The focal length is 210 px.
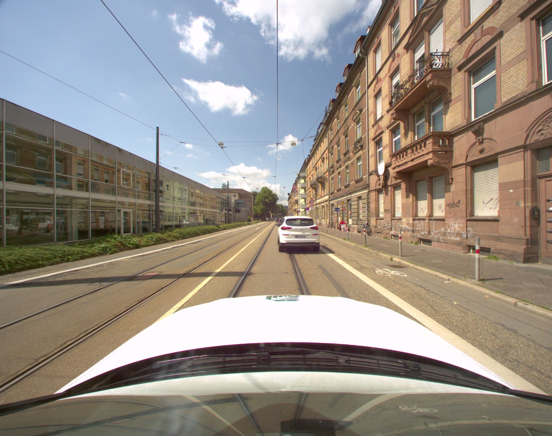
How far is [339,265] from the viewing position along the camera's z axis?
690cm

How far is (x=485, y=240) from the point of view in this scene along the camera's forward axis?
7.21m

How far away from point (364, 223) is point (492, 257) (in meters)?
10.0

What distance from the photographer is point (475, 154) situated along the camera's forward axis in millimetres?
7629

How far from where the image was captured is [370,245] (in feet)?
35.5

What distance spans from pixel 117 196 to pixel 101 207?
1.72m

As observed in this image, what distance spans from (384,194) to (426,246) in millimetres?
5336

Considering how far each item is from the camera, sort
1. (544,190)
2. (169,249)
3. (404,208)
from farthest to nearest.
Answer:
(404,208), (169,249), (544,190)

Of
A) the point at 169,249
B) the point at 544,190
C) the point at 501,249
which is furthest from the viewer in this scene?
the point at 169,249

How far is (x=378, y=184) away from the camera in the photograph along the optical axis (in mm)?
14879

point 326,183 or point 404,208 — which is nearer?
point 404,208

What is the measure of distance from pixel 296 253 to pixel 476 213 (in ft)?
23.1

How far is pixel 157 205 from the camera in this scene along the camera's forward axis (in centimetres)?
2065

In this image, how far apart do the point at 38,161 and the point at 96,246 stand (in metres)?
11.6

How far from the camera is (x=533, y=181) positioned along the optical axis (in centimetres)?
608

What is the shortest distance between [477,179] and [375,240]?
19.6 ft

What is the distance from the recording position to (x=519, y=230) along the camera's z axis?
6.23 m

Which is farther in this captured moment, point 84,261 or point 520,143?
point 84,261

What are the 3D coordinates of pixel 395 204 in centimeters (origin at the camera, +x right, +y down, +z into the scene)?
(743, -80, 1323)

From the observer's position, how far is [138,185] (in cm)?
2014

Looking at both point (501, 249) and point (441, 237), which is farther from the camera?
point (441, 237)

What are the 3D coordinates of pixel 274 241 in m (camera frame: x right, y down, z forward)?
(-0.36, 1.63, 13.74)

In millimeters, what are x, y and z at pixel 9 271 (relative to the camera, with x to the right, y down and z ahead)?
(-8269, 1656, 6317)
